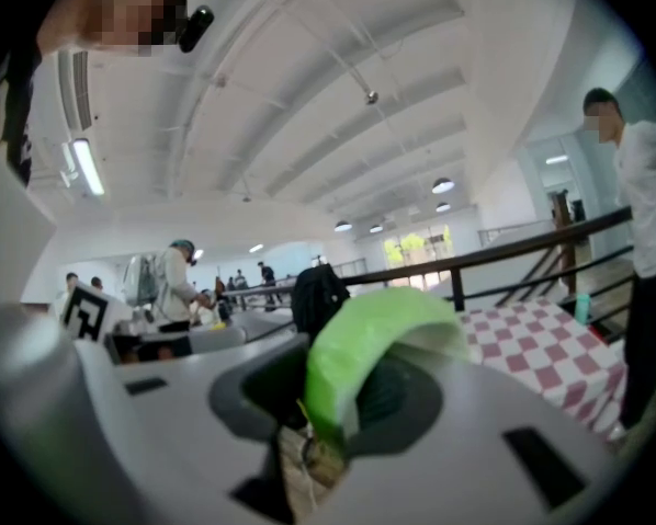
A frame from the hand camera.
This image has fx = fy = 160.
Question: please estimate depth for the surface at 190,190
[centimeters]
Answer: 307.5

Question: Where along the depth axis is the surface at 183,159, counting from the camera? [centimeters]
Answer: 198.9

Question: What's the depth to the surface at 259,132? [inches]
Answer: 94.0

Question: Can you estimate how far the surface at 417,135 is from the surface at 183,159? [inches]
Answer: 196.9

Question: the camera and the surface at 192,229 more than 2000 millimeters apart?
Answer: Yes

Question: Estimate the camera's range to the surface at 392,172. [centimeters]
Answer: 453.6

